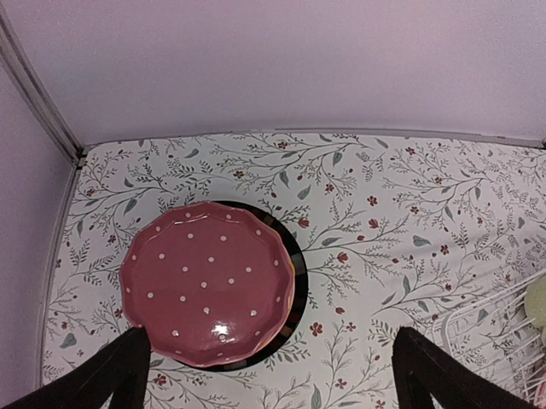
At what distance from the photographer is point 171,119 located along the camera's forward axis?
1.556 ft

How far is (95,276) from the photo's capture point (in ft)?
1.185

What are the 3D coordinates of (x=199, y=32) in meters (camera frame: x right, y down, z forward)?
(-0.096, -0.227, 0.341)

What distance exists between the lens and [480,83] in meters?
0.414

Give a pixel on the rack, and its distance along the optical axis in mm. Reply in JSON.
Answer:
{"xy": [503, 332], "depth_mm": 320}

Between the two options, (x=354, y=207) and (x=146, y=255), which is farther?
(x=354, y=207)

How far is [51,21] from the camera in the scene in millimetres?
273

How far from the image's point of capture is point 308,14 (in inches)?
12.94

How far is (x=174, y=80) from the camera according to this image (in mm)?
404

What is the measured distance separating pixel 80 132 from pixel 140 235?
31.0 cm

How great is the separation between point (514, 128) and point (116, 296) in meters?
0.876

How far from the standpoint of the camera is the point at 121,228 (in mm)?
400

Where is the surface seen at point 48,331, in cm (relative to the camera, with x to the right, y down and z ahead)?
(-32.7, 19.3, 31.1)

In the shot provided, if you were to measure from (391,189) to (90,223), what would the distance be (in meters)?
0.487

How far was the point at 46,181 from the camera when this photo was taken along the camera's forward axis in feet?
1.386

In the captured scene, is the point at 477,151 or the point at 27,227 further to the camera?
the point at 477,151

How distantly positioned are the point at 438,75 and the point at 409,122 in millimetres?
118

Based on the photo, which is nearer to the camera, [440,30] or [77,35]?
[77,35]
